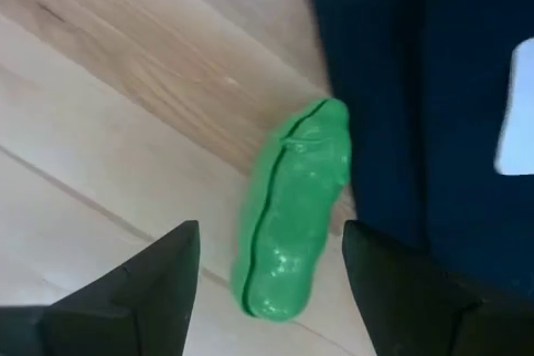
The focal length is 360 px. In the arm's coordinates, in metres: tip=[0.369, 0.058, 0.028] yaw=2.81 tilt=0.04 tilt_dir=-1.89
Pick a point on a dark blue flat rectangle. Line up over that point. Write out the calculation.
Dark blue flat rectangle: pixel (458, 104)
Spot straight below the gripper: (270, 218)
Error right in the picture: about 0.069 m
Error up in the picture: about 0.034 m
Picture right, in the arm's axes = (cos(yaw), sin(yaw)) = (cos(2.81), sin(2.81)) = (-0.946, 0.326)
Picture up, in the arm's axes = (-sin(yaw), cos(yaw)) = (-0.326, -0.946)
Move = error right * picture right + error up * picture up = 0.069 * (-0.946, 0.326) + 0.034 * (-0.326, -0.946) = (-0.076, -0.010) m
Target = tip + move = (0.369, 0.058) + (-0.076, -0.010) = (0.293, 0.048) m
Length of the move = sqrt((-0.076)^2 + (-0.010)^2) = 0.077 m
Lined up to begin with (within 0.02 m)? 0.077 >= 0.02, so no
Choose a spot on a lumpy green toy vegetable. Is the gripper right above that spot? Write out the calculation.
Lumpy green toy vegetable: pixel (289, 210)
Spot straight below the gripper: (270, 218)
Error right in the picture: about 0.006 m
Error up in the picture: about 0.002 m
Picture right, in the arm's axes = (cos(yaw), sin(yaw)) = (cos(2.81), sin(2.81)) = (-0.946, 0.326)
Picture up, in the arm's axes = (-sin(yaw), cos(yaw)) = (-0.326, -0.946)
Move = error right * picture right + error up * picture up = 0.006 * (-0.946, 0.326) + 0.002 * (-0.326, -0.946) = (-0.006, 0.000) m
Target = tip + move = (0.369, 0.058) + (-0.006, 0.000) = (0.363, 0.058) m
Length of the move = sqrt((-0.006)^2 + 0.000^2) = 0.006 m
Lined up (within 0.02 m)? 0.006 < 0.02, so yes
